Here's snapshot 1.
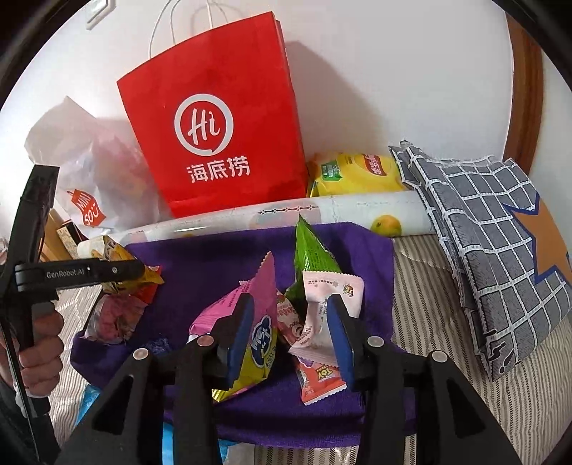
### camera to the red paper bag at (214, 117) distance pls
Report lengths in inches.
In this image, the depth of the red paper bag at (214, 117) is roughly 8.6 inches.

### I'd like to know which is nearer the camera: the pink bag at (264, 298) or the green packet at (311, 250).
Between the pink bag at (264, 298) and the green packet at (311, 250), the one closer to the camera is the pink bag.

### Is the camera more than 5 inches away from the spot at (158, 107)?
yes

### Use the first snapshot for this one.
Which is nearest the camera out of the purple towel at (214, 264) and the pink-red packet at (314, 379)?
Between the purple towel at (214, 264) and the pink-red packet at (314, 379), the one closer to the camera is the pink-red packet.

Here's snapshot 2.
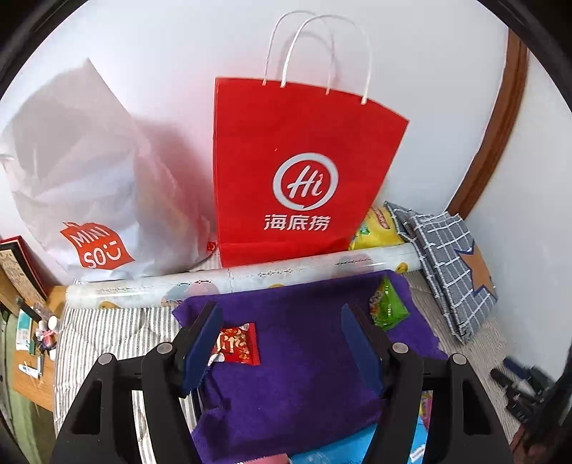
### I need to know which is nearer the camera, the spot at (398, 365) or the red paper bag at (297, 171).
Of the spot at (398, 365) and the red paper bag at (297, 171), the shallower in depth is the spot at (398, 365).

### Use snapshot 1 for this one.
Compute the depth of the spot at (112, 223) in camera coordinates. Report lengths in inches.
The distance from the camera to the spot at (112, 223) is 11.6 inches.

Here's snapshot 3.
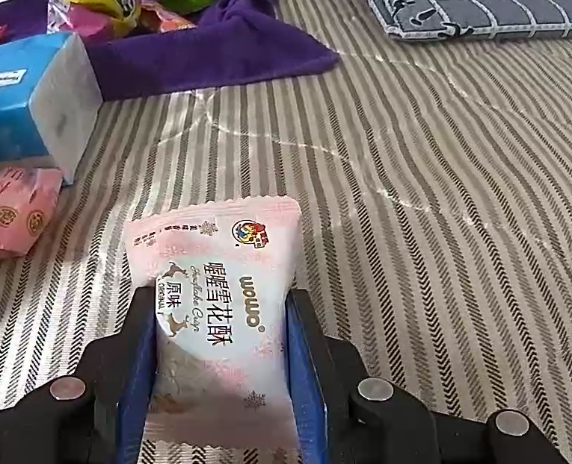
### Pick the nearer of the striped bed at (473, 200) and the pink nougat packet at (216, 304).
From the camera's viewpoint, the closer of the striped bed at (473, 200) and the pink nougat packet at (216, 304) is the pink nougat packet.

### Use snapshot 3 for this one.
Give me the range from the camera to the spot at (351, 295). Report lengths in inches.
From the lens, the spot at (351, 295) is about 6.4 inches away.

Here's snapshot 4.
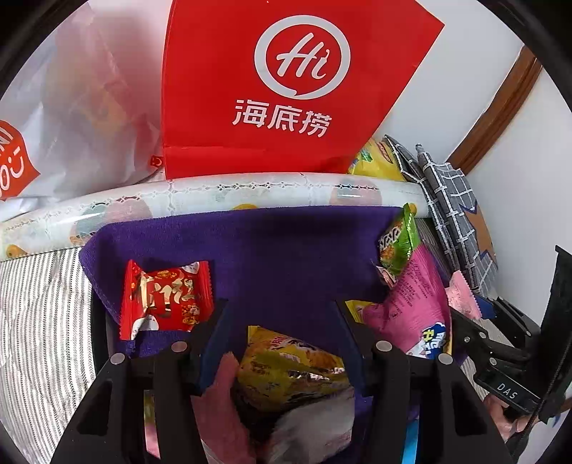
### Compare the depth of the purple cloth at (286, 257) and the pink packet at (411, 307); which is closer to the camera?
Depth-wise, of the purple cloth at (286, 257) and the pink packet at (411, 307), the nearer is the pink packet.

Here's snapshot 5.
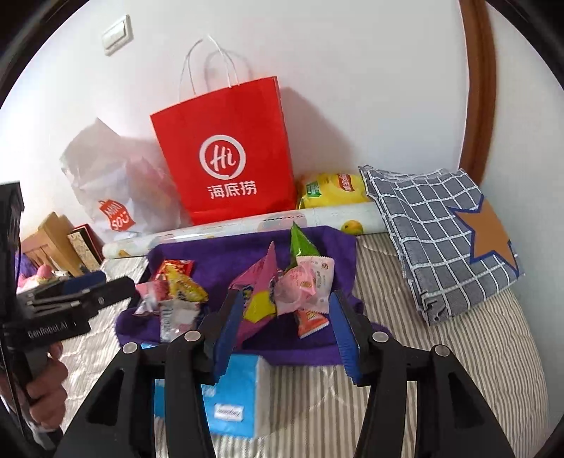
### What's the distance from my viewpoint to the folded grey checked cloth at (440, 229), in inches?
The distance from the camera to the folded grey checked cloth at (440, 229) is 11.9 inches.

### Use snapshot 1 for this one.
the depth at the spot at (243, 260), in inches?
In camera coordinates, the spot at (243, 260) has a depth of 9.9 inches.

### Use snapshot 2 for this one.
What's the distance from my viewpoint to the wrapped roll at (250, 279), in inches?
The distance between the lens and the wrapped roll at (250, 279) is 11.3 inches.

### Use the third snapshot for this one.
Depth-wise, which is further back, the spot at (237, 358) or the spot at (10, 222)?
Looking at the spot at (237, 358) and the spot at (10, 222), the one further back is the spot at (10, 222).

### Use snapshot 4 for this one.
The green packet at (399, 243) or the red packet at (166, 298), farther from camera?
From the camera's viewpoint, the farther of the green packet at (399, 243) and the red packet at (166, 298) is the green packet.

